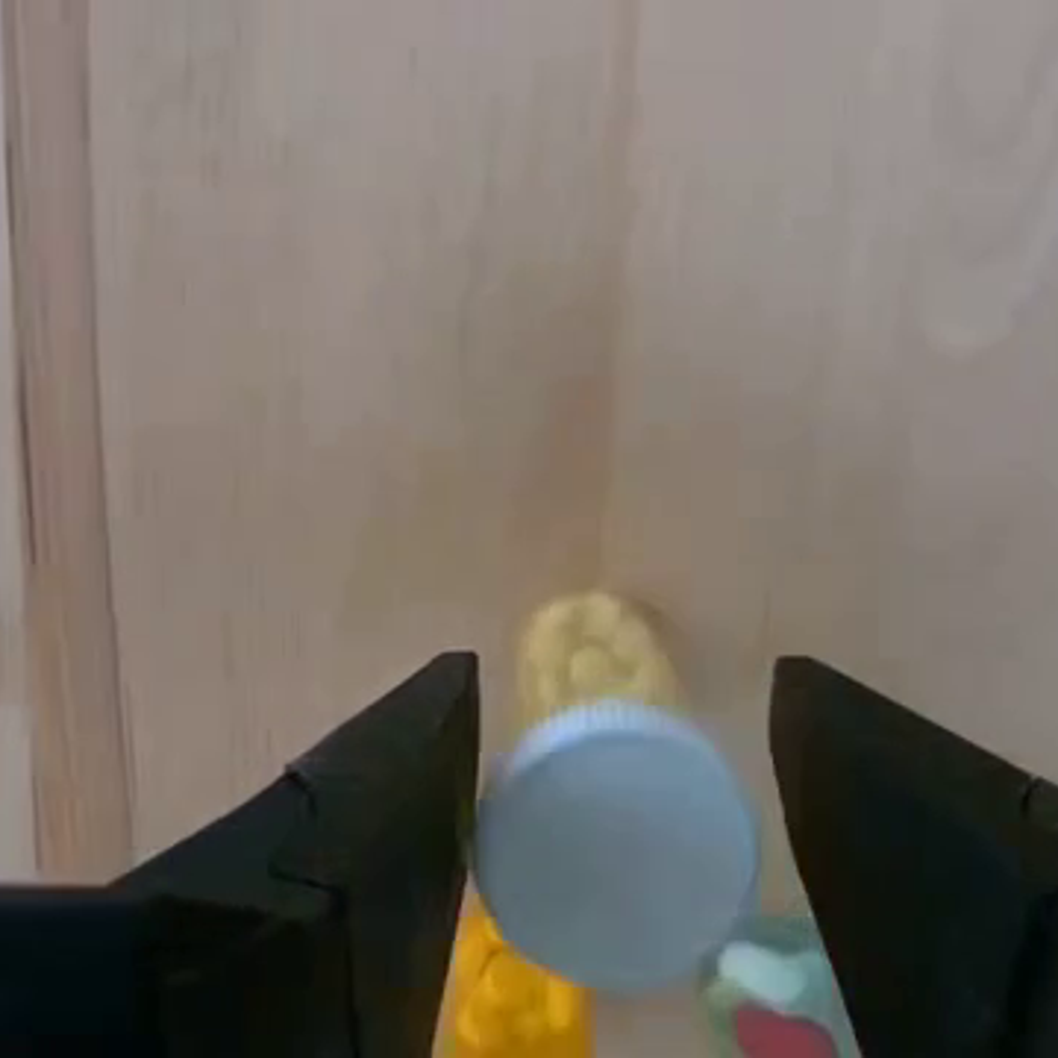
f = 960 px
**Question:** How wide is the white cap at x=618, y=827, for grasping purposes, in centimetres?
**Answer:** Close to 3 centimetres.

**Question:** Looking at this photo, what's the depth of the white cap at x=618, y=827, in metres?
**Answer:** 0.09 metres from the camera.

